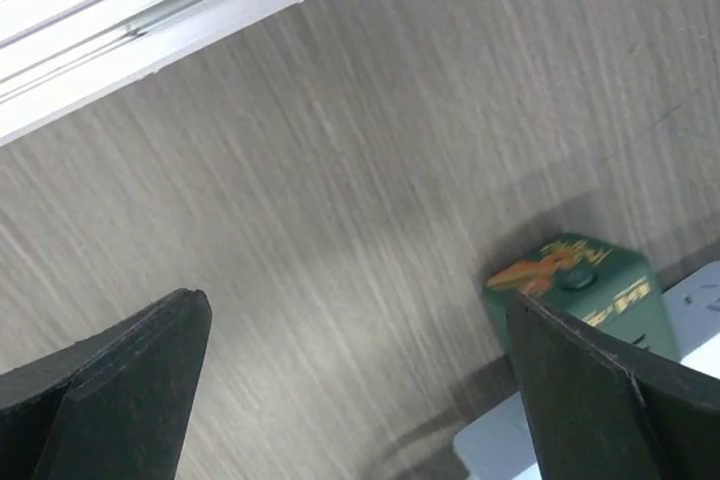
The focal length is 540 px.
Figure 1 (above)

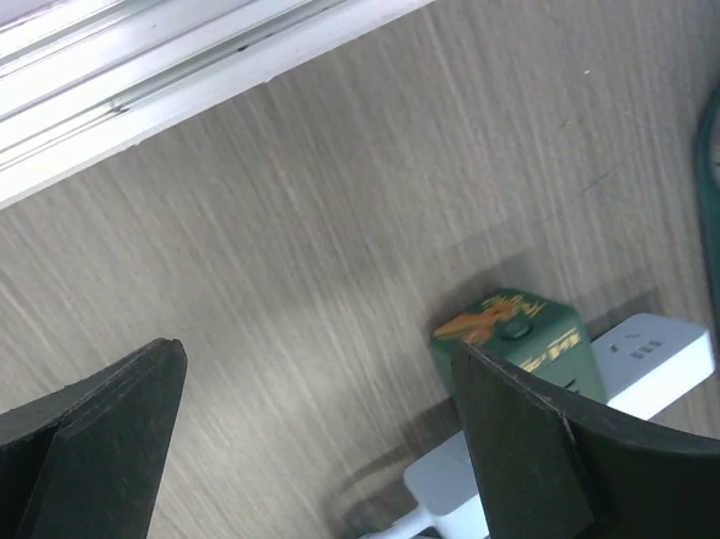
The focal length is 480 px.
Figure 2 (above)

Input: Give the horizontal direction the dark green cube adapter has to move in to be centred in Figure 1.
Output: left
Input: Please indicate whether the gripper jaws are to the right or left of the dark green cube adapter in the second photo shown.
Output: left
